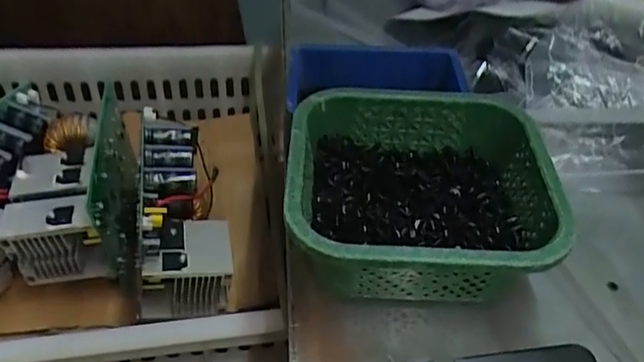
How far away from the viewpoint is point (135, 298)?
0.467 metres

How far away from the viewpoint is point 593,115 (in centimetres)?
42.0

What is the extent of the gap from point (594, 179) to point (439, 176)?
133 millimetres

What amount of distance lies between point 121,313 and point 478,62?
15.62 inches

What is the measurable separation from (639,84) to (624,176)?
7.2 cm

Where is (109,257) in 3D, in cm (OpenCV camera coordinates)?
(-18.0, 6.4, 45.2)

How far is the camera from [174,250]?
0.420 m

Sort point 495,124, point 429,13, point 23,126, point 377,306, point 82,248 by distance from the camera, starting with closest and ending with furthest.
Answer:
point 377,306, point 495,124, point 82,248, point 23,126, point 429,13

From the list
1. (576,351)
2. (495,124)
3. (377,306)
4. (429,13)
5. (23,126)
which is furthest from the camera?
(429,13)

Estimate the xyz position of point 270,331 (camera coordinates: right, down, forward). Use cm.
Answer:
(-4.1, 11.9, 42.5)

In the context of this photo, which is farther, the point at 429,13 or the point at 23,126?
the point at 429,13

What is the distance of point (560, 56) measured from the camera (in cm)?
43.3

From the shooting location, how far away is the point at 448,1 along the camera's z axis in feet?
1.819

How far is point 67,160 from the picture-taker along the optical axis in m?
0.462

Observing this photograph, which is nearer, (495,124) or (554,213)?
(554,213)

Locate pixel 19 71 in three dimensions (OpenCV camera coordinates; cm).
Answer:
(-41.6, -15.0, 73.5)

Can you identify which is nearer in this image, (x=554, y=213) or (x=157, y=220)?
(x=554, y=213)

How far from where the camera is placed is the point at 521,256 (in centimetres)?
29.2

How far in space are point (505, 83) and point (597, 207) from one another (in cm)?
12.9

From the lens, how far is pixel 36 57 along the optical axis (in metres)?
0.748

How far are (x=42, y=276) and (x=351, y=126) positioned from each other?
277mm

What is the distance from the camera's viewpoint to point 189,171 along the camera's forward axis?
44.8 centimetres

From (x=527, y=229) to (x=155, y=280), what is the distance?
28.3 cm
